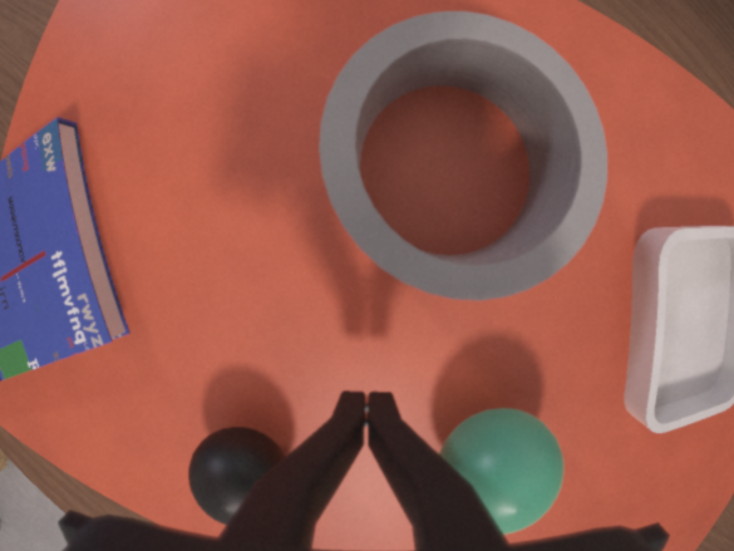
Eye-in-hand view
(1) Do I correct left or right to get aligned with the ball seen at (x=508, y=465)? Reply in plain English.
Solution: That's right.
(2) Left or right of the claw is the ball seen at (x=230, y=468)? Reply in plain English.
Solution: Left!
(3) How far laterally do the gripper fingers have to travel to be aligned with the book seen at (x=34, y=262)? Reply in plain English.
Solution: Looks like 17.2 centimeters left.
(4) Could you estimate how far the roll of tape seen at (x=532, y=108) is from the fingertips of the gripper? Reply in plain English.
Solution: Estimated at 13.2 centimeters.
(5) Which is nearer to the fingertips of the gripper, the tray seen at (x=693, y=323) or the point at (x=30, y=6)? Reply in plain English.
Solution: closer: the tray seen at (x=693, y=323)
(6) What's the distance from the claw tips to the point at (x=604, y=67)? Reply in plain English.
Solution: The gap is 19.6 centimeters.
(7) From the tips of the fingers, how far is it to the point at (x=733, y=40)? Reply in plain English.
Solution: The point at (x=733, y=40) is 32.1 centimeters away.
